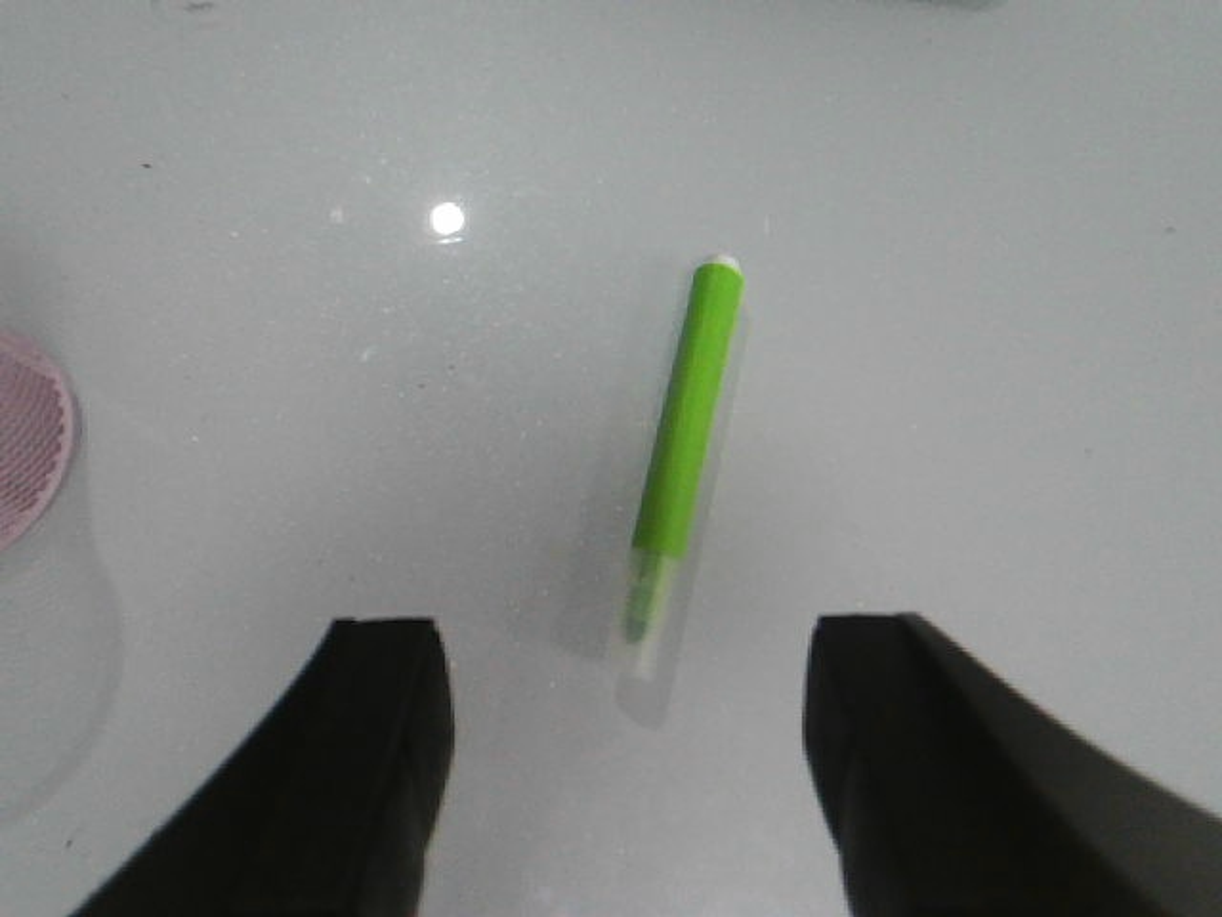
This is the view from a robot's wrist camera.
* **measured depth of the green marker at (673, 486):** 11 in
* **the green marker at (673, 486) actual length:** 5 in
